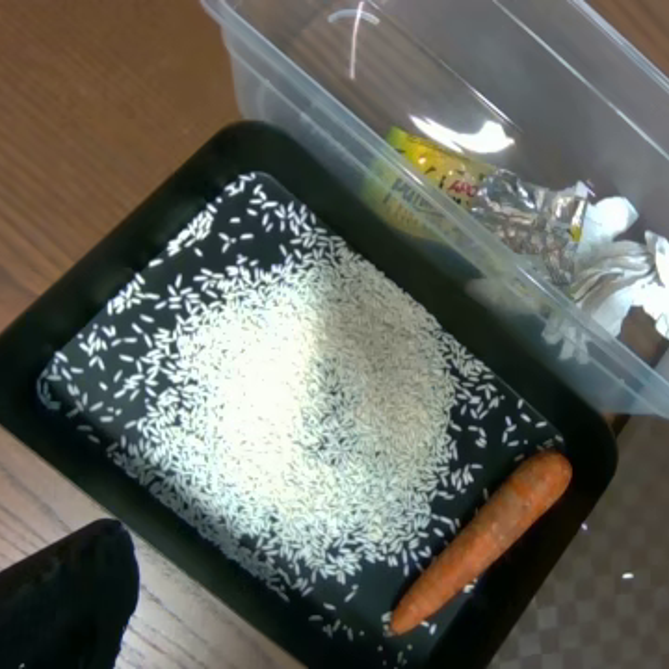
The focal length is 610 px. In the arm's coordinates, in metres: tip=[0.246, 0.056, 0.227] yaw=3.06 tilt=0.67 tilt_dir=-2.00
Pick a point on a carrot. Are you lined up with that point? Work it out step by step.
Carrot: at (530, 491)
Where the gripper would land, going straight down: (294, 470)
Error right in the picture ≈ 0.121 m
Error up in the picture ≈ -0.009 m
Picture right, in the arm's axes = (cos(yaw), sin(yaw)) = (cos(3.06), sin(3.06)) = (-0.997, 0.082)
Picture up, in the arm's axes = (-sin(yaw), cos(yaw)) = (-0.082, -0.997)
Move = error right * picture right + error up * picture up = 0.121 * (-0.997, 0.082) + (-0.009) * (-0.082, -0.997) = (-0.120, 0.019) m
Goal = tip + move = (0.246, 0.056) + (-0.120, 0.019) = (0.126, 0.075) m
Length of the move = sqrt((-0.120)^2 + 0.019^2) = 0.121 m
Lined up (within 0.02 m)? 0.121 >= 0.02, so no
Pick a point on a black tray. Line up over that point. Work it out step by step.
Black tray: at (249, 147)
Where the gripper would land, going straight down: (294, 470)
Error right in the picture ≈ -0.033 m
Error up in the picture ≈ 0.169 m
Picture right, in the arm's axes = (cos(yaw), sin(yaw)) = (cos(3.06), sin(3.06)) = (-0.997, 0.082)
Picture up, in the arm's axes = (-sin(yaw), cos(yaw)) = (-0.082, -0.997)
Move = error right * picture right + error up * picture up = -0.033 * (-0.997, 0.082) + 0.169 * (-0.082, -0.997) = (0.019, -0.171) m
Goal = tip + move = (0.246, 0.056) + (0.019, -0.171) = (0.265, -0.115) m
Length of the move = sqrt(0.019^2 + (-0.171)^2) = 0.172 m
Lined up before moving (within 0.02 m)? 0.172 >= 0.02, so no
